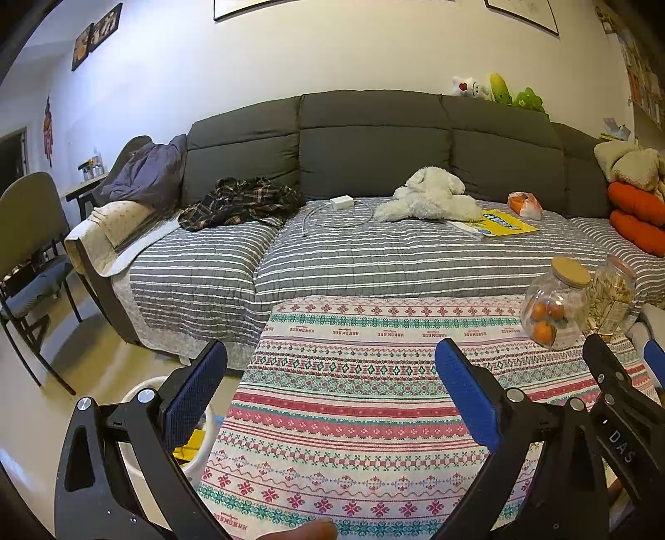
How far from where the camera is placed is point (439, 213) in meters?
0.589

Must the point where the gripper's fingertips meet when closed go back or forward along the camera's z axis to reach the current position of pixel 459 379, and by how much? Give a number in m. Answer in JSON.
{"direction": "back", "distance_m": 0.045}

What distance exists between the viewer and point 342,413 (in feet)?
0.908

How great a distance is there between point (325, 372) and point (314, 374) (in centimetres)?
1.6

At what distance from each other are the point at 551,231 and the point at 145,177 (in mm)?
1427

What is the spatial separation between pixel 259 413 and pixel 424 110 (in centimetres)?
105.4

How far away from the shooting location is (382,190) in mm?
844

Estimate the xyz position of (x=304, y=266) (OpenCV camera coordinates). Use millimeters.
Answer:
(-55, -9, 502)

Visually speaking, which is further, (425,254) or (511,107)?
(511,107)

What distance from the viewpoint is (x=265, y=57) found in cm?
85.6

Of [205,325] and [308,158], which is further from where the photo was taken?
[308,158]

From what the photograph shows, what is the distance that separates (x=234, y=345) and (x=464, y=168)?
3.101 ft

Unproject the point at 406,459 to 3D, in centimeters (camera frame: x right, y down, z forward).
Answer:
(8.0, 20.3, 21.5)

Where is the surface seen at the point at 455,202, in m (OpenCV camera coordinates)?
(0.320, -0.181, 0.595)

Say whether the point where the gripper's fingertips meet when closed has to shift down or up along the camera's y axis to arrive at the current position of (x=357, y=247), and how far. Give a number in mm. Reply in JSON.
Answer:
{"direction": "up", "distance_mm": 84}

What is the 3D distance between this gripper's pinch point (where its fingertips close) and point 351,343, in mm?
257

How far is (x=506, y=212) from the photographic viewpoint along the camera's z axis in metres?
0.681

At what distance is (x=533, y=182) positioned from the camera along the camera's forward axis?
0.734 meters

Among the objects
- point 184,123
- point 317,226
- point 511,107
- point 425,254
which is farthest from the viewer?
point 184,123

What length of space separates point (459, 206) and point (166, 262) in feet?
2.509

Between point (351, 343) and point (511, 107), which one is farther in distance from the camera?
point (511, 107)

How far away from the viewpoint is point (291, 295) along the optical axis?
0.490m

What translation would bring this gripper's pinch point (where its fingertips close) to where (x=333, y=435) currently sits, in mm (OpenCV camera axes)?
(2, 153, 122)

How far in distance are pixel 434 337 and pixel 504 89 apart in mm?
1183

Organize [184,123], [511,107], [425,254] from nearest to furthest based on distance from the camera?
1. [425,254]
2. [511,107]
3. [184,123]

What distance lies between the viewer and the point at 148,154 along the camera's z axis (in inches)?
33.19

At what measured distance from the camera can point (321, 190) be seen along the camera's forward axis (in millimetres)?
889
